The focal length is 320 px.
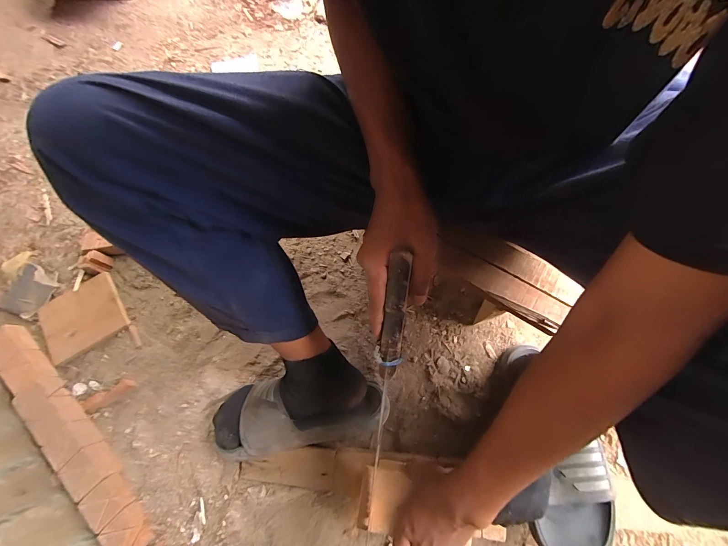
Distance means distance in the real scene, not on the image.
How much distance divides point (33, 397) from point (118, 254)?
0.278 m

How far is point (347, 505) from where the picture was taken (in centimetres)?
48.1

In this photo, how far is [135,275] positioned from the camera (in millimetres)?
633

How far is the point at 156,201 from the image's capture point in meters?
0.291

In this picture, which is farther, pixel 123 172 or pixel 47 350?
pixel 47 350

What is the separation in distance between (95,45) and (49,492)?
1.044 m

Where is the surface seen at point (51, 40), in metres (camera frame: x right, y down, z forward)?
(-0.837, -0.623, 0.850)

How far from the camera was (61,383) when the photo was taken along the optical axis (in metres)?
0.551

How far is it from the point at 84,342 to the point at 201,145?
510 millimetres

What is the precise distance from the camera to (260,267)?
35.1cm

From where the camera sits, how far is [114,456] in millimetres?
501

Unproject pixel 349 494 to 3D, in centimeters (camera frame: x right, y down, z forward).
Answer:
(-2.2, 33.9, 48.5)

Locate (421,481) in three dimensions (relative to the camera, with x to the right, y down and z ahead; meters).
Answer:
(0.066, 0.237, 0.361)

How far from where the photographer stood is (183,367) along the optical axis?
57.4 cm

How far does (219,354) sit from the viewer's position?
57.8 cm

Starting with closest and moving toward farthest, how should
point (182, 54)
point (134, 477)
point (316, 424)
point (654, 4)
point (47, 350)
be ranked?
point (654, 4) < point (316, 424) < point (134, 477) < point (47, 350) < point (182, 54)

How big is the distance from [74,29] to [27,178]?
491 mm

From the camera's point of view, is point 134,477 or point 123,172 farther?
point 134,477

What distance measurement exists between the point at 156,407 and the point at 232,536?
0.237 metres

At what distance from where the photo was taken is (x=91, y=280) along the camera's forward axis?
0.612m

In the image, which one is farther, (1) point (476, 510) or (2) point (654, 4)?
(1) point (476, 510)

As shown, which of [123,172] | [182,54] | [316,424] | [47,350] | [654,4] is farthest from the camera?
[182,54]

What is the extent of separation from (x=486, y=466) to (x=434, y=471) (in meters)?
0.093
